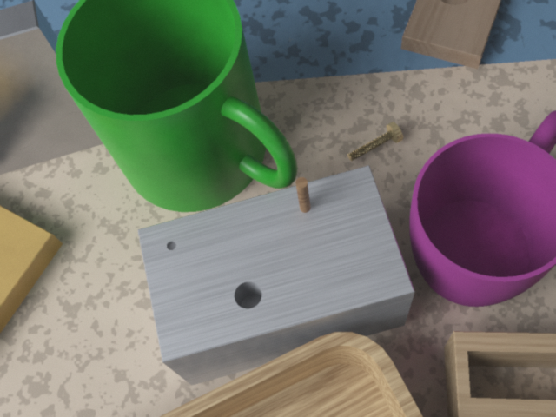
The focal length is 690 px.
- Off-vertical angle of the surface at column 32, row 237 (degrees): 90 deg
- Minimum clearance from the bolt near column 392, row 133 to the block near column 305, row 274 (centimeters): 3.2 centimeters
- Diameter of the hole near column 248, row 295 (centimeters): 1.3 centimeters
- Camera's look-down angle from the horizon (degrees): 66 deg
